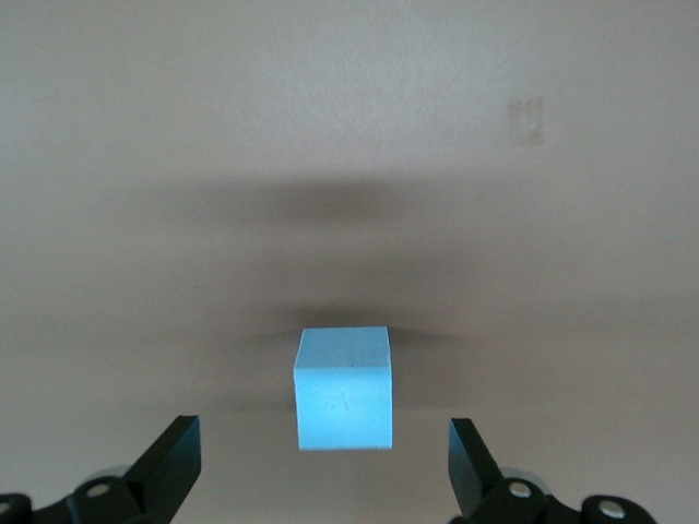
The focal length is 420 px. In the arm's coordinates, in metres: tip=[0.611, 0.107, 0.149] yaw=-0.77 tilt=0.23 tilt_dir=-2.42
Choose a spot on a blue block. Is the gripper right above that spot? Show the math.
Blue block: at (343, 362)
Spot straight below the gripper: (341, 291)
Error right in the picture: about 0.003 m
Error up in the picture: about -0.021 m
Picture right, in the arm's axes = (cos(yaw), sin(yaw)) = (cos(-0.77), sin(-0.77)) = (0.718, -0.696)
Picture up, in the arm's axes = (-sin(yaw), cos(yaw)) = (0.696, 0.718)
Move = error right * picture right + error up * picture up = 0.003 * (0.718, -0.696) + (-0.021) * (0.696, 0.718) = (-0.012, -0.017) m
New position = tip + move = (0.611, 0.107) + (-0.012, -0.017) = (0.599, 0.090) m
Length of the move = sqrt((-0.012)^2 + (-0.017)^2) = 0.021 m
Lined up (within 0.02 m)? 0.021 >= 0.02, so no
